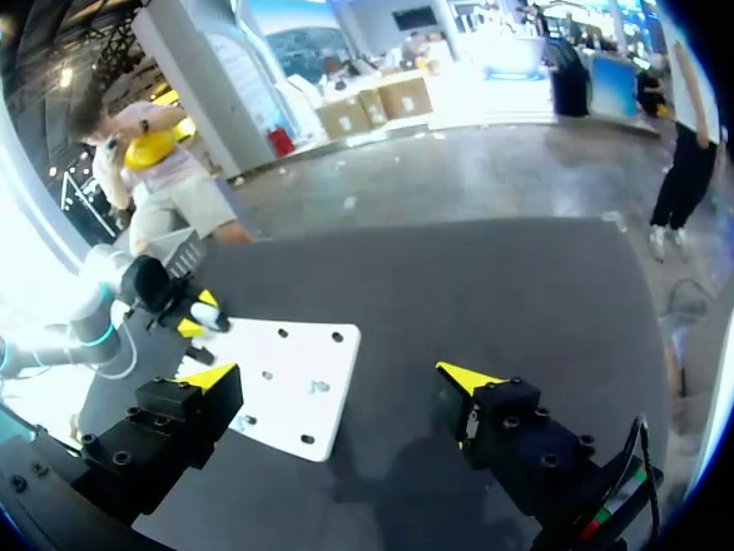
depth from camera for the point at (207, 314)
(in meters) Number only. 0.33
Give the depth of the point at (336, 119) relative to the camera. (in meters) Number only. 2.60
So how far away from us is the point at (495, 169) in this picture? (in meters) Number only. 1.57
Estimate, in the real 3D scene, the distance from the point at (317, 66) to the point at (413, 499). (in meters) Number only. 3.90
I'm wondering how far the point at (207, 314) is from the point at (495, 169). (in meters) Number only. 1.85
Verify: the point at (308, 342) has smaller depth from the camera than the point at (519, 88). yes
